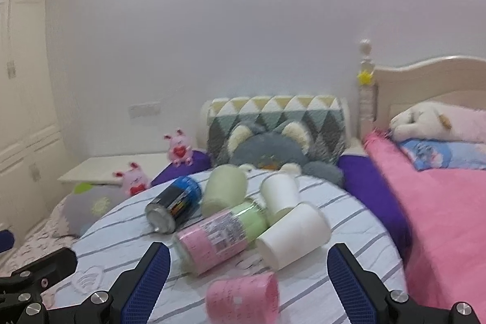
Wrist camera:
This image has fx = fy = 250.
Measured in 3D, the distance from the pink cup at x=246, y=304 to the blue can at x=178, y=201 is 24.7 centimetres.
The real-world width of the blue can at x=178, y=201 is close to 6.6 centimetres.
